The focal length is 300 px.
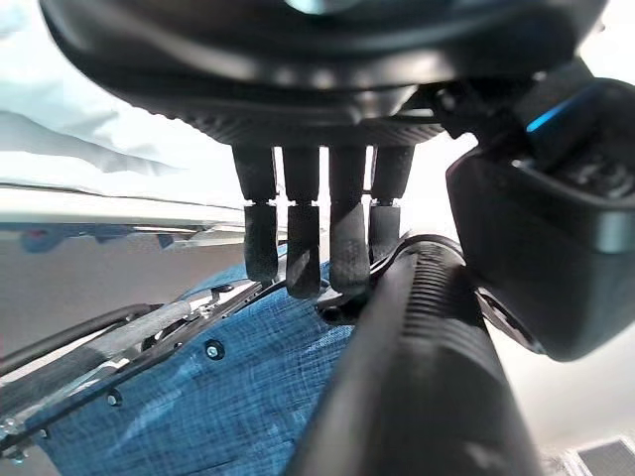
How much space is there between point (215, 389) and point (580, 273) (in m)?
0.22

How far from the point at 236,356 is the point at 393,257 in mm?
149

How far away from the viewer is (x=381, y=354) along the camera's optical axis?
2.14 inches

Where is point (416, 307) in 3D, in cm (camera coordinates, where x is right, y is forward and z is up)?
(1.8, 6.6, -1.3)

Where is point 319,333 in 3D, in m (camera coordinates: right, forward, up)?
(-0.007, 0.189, -0.053)

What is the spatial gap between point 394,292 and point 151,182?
312mm

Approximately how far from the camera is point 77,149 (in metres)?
0.24

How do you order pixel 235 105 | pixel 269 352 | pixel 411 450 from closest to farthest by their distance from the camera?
pixel 411 450, pixel 235 105, pixel 269 352

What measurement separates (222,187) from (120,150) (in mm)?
141

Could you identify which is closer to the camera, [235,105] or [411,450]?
[411,450]

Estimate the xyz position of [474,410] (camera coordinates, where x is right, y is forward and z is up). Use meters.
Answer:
(0.021, 0.044, -0.024)

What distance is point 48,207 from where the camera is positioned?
23.7cm

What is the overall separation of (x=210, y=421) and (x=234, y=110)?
0.719 feet

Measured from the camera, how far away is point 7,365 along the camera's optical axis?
8.30 inches

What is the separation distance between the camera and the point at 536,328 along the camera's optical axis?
0.07 metres

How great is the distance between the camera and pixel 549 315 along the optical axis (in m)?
0.07

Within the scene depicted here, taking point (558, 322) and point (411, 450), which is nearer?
point (411, 450)

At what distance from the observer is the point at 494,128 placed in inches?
2.37

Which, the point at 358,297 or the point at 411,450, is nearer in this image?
the point at 411,450

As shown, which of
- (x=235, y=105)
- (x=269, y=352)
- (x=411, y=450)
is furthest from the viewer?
(x=269, y=352)

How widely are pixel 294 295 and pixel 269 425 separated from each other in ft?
0.43

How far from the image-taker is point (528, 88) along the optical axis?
0.06m

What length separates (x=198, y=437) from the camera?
212mm
